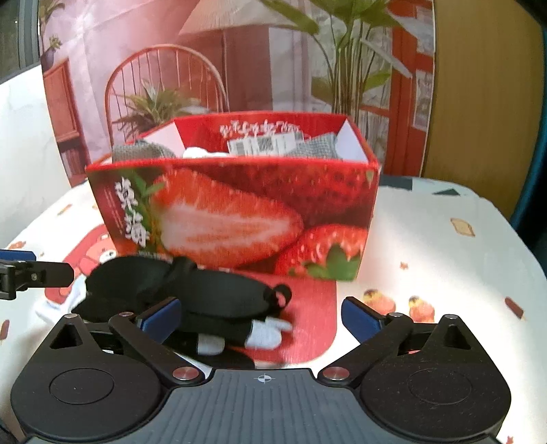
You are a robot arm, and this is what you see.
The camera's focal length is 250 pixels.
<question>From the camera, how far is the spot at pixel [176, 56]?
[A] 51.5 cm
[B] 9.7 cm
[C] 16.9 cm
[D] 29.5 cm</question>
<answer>[A]</answer>
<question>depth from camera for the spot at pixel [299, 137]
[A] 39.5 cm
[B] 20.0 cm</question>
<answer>[A]</answer>
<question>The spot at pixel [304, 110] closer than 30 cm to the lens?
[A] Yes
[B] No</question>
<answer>[B]</answer>
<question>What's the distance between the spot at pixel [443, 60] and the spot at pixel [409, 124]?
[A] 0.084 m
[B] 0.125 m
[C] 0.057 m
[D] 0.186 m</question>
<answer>[D]</answer>
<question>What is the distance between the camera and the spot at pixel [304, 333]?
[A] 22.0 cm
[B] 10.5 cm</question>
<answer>[A]</answer>
